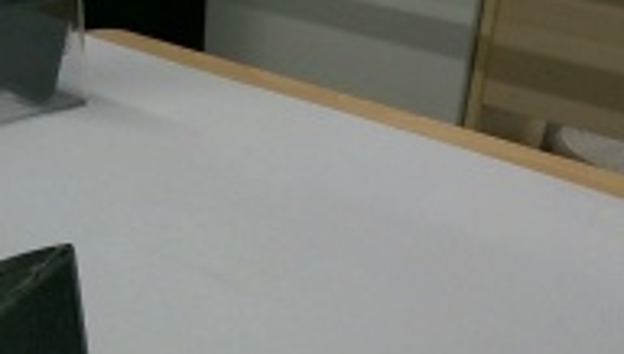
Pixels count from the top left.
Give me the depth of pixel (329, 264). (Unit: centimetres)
Somewhere near 31.3 centimetres.
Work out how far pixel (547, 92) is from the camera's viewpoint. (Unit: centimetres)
Looks like 146.9 centimetres.
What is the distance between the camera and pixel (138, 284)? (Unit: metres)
Looks like 0.290 metres.
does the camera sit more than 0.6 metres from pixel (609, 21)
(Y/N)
Y
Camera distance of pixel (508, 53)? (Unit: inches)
Estimated at 58.9 inches.
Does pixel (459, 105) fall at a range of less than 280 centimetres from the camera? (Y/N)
Y
